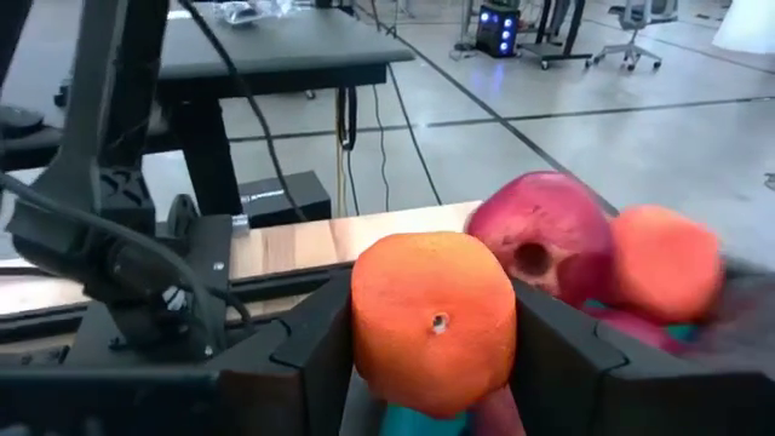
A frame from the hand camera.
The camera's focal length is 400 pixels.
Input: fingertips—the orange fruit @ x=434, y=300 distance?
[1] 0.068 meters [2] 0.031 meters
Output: 2
